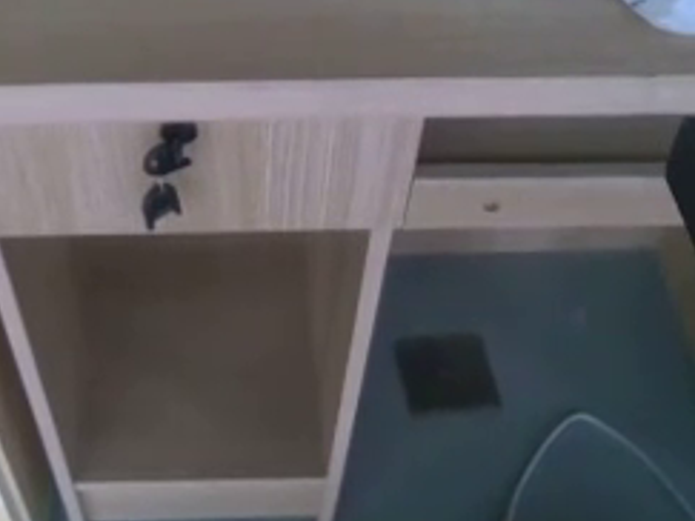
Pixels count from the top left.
Compute the depth of the point at (356, 485) in camera coordinates. (Unit: centimetres) Answer in a sentence. I'd say 111.1 cm.
For this image, determine the depth of the point at (141, 204). (Unit: centimetres) Tell me briefly. Roughly 58.1 cm.
How far do you reckon the point at (278, 61) is from the point at (95, 144)? (Unit: centimetres) Answer in a sentence. It's about 12.0 cm.
In this picture, how far from the camera is the point at (121, 287)? (Unit: centimetres) Tell me briefly. 109.7 cm or so.
Report the point-to-point distance between the point at (599, 470) and the point at (356, 485). (Unit: centimetres) Tell me briefly. Approximately 28.5 cm.
Which lies at the greater depth: the point at (95, 144) or the point at (201, 256)? Answer in a sentence. It would be the point at (201, 256).
Tell me how far into the scene the point at (278, 61) sits, measured from the camera. (Unit: centimetres) Tell me briefly. Somewhere near 51.6 cm.
